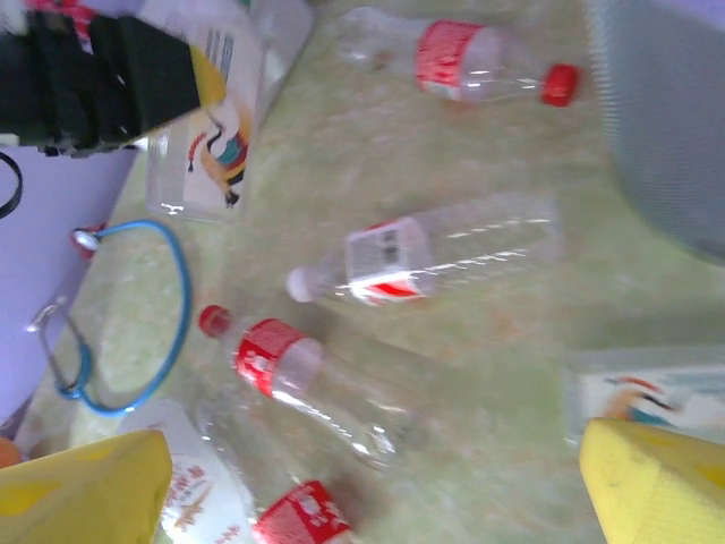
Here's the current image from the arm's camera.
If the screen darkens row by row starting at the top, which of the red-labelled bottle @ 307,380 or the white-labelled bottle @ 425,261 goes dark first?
the white-labelled bottle
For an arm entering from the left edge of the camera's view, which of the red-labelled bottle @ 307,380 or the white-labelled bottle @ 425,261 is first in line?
the red-labelled bottle
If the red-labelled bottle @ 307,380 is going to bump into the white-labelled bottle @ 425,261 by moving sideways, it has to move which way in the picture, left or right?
right
